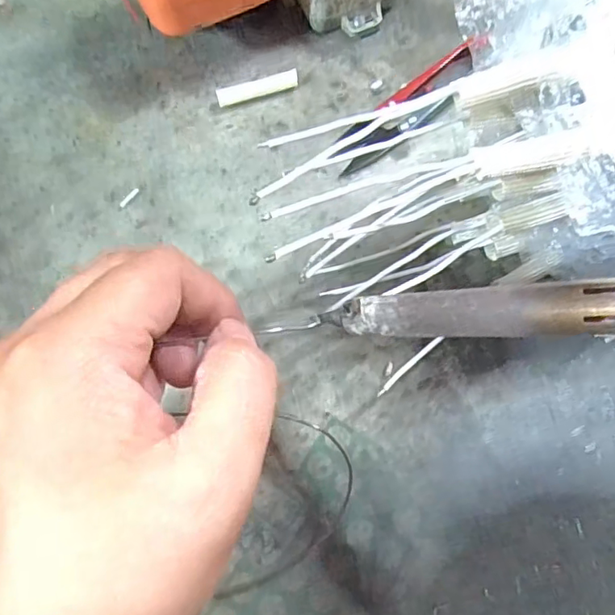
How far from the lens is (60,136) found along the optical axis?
26.6 centimetres

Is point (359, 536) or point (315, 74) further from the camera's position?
point (315, 74)

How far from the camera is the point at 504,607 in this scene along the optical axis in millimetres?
195

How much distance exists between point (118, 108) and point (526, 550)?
10.49 inches

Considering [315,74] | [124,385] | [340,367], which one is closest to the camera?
[124,385]

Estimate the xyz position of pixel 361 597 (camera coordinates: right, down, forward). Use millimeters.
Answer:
(19, 105, 197)

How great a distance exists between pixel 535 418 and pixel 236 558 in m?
0.13

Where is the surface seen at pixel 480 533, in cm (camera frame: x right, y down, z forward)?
(6.4, 8.4, 20.3)

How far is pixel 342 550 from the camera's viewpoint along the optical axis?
20.2 cm

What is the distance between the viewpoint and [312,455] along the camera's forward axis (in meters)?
0.21

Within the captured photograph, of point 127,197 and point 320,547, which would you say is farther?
point 127,197

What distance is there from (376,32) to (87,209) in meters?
0.17

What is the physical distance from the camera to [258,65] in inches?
11.04

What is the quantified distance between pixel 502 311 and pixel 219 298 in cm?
8.1

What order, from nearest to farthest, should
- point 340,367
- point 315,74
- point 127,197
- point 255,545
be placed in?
point 255,545, point 340,367, point 127,197, point 315,74

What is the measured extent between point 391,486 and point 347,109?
0.18 m

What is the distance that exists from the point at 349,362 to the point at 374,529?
0.07m

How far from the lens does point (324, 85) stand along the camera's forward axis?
0.28 m

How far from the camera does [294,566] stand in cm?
20.1

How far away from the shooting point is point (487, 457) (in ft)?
0.69

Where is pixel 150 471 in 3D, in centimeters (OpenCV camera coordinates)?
(-3.5, 3.6, 12.0)

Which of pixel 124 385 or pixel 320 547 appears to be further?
pixel 320 547

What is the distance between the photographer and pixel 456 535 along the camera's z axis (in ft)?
0.67
